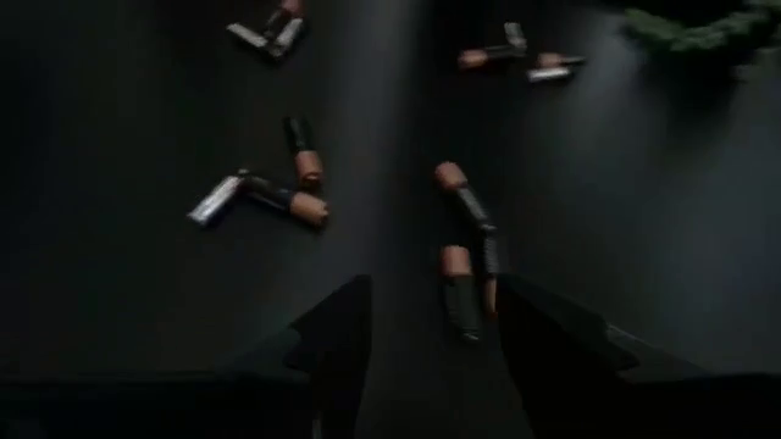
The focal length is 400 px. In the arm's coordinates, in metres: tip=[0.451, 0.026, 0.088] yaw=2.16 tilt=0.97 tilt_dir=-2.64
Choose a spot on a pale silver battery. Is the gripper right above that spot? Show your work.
Pale silver battery: at (212, 203)
Going straight down, the gripper lands at: (390, 374)
Error right in the picture ≈ -0.098 m
Error up in the picture ≈ 0.081 m
Picture right, in the arm's axes = (cos(yaw), sin(yaw)) = (cos(2.16), sin(2.16)) = (-0.556, 0.831)
Picture up, in the arm's axes = (-sin(yaw), cos(yaw)) = (-0.831, -0.556)
Move = error right · picture right + error up · picture up = -0.098 · (-0.556, 0.831) + 0.081 · (-0.831, -0.556) = (-0.013, -0.126) m
New position = tip + move = (0.451, 0.026) + (-0.013, -0.126) = (0.438, -0.100) m
Length of the move = √((-0.013)² + (-0.126)²) = 0.127 m
Lined up (within 0.02 m)? 0.127 ≥ 0.02, so no
